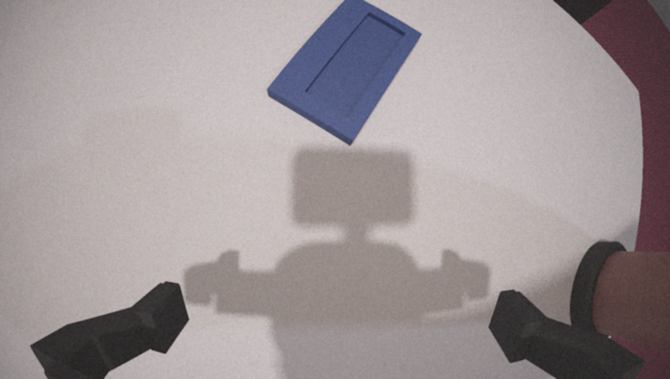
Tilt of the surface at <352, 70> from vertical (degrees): 90 deg
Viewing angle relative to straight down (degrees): 10 deg
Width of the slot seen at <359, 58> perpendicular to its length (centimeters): 2.8cm
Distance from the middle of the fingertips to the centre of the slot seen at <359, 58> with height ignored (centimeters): 13.1cm
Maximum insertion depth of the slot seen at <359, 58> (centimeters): 0.4cm
